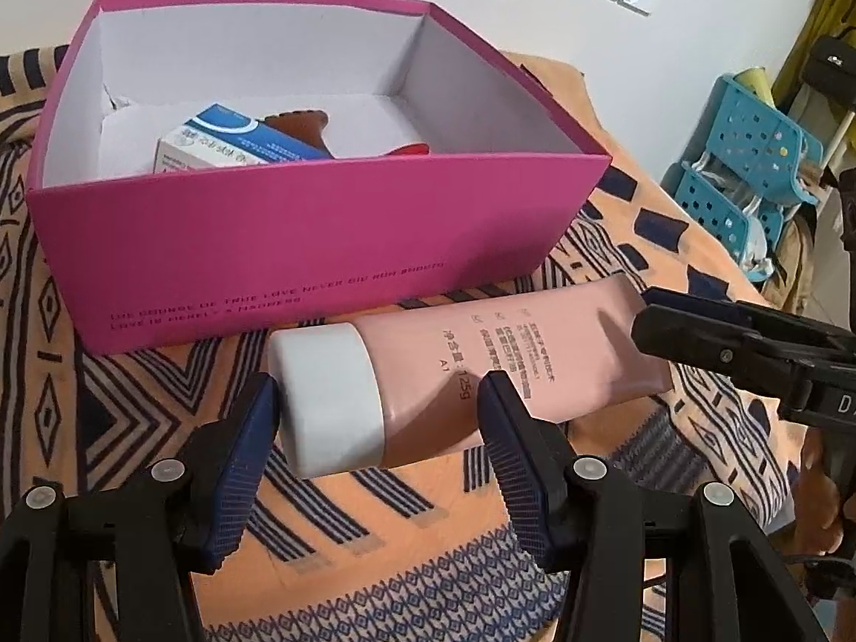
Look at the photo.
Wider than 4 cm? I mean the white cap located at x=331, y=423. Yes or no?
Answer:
no
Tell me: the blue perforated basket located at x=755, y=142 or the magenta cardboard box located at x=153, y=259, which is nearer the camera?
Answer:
I'd say the magenta cardboard box.
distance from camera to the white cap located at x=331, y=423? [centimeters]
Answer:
Somewhere near 10.8 cm.
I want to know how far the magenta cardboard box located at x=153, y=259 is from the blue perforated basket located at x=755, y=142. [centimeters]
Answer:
About 97.3 cm apart.
